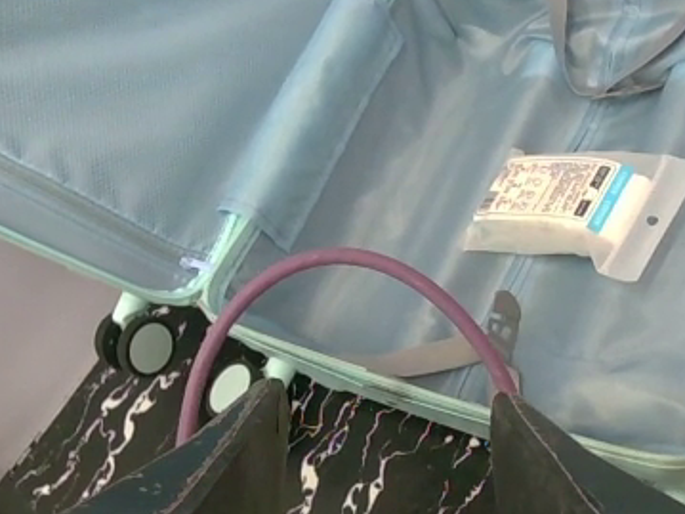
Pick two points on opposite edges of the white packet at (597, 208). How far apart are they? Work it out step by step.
True size ~ 14.4 cm
Edges: (491, 187), (669, 223)
Size in pixels = sqrt((669 - 491)**2 + (223 - 187)**2) = 182 px
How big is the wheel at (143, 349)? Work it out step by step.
True size ~ 5.1 cm
Edges: (136, 372), (155, 316)
Size in pixels = sqrt((155 - 136)**2 + (372 - 316)**2) = 59 px
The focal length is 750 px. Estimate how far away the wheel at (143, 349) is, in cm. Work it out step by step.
Depth = focal length * true size / size in pixels = 750 * 5.1 / 59 = 64.8 cm
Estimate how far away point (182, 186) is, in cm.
61.5
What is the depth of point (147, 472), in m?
0.100
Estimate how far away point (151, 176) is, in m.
0.602
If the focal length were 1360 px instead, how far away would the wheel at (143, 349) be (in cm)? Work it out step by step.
Depth = focal length * true size / size in pixels = 1360 * 5.1 / 59 = 117.6 cm
